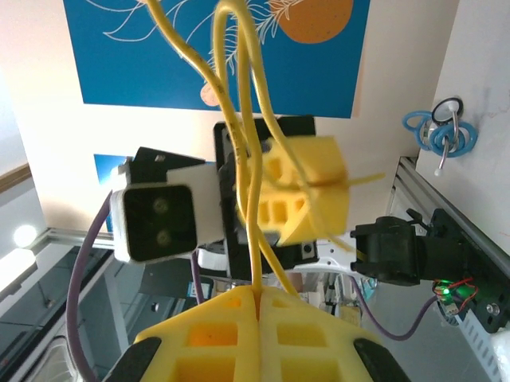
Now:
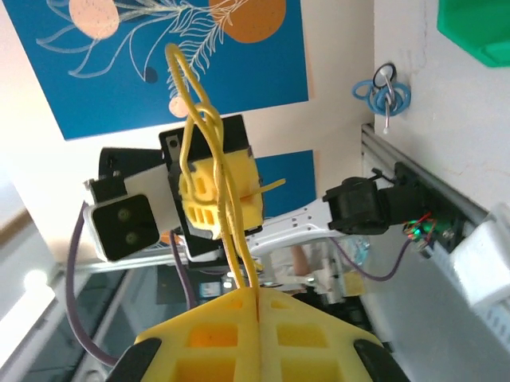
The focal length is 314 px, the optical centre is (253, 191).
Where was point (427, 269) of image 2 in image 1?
[450, 337]
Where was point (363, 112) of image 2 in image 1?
[407, 144]
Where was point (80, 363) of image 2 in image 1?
[52, 326]
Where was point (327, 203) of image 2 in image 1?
[354, 239]
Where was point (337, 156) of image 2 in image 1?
[366, 184]
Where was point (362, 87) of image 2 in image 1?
[415, 118]
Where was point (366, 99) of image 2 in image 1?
[415, 131]
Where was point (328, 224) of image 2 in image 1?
[351, 264]
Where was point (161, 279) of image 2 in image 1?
[149, 268]
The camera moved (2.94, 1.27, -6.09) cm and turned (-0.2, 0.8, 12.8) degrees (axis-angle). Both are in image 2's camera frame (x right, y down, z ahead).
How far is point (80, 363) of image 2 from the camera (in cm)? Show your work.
Match in image 1: (52, 326)
Lens distortion: small
With the camera's turn undone = (52, 326) rotated by (0.2, -0.8, -12.8) degrees = (81, 368)
Parallax in y = 368 - 363 = 5 px, too small to triangulate
Depth ≈ 307.8 cm
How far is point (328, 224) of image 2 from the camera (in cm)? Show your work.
Match in image 1: (351, 264)
Lens distortion: small
With the camera's turn undone = (351, 264) rotated by (0.2, -0.8, -12.8) degrees = (360, 240)
Parallax in x = 360 - 328 = 32 px
Pixels from centre = 360 - 253 = 107 px
Depth = (focal length · move right - pixels from centre · move ahead) / parallax = (314 · 2.94 - 107 · (-6.09)) / 32 = (923.16 - (-651.63)) / 32 = 1574.79 / 32 = 49.2 cm
